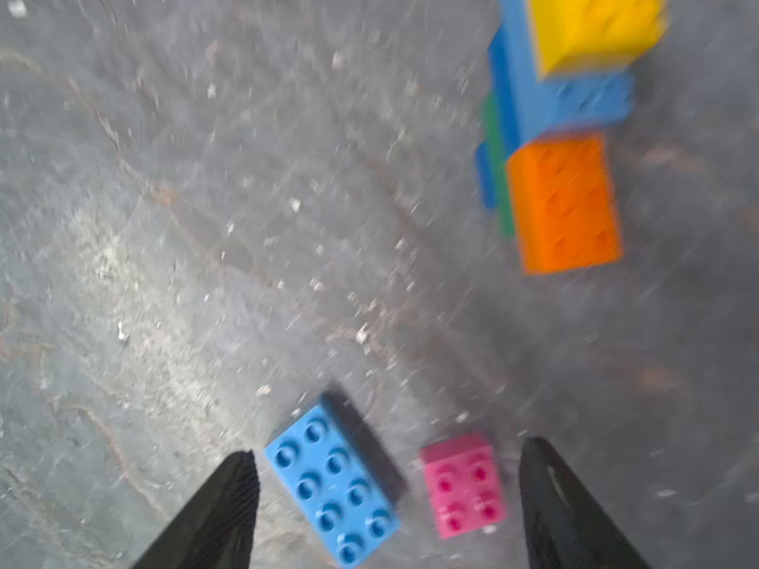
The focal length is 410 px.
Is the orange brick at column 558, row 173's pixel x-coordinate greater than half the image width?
yes
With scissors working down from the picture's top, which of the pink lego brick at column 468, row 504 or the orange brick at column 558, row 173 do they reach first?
the orange brick
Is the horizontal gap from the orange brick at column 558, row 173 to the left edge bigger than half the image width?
yes
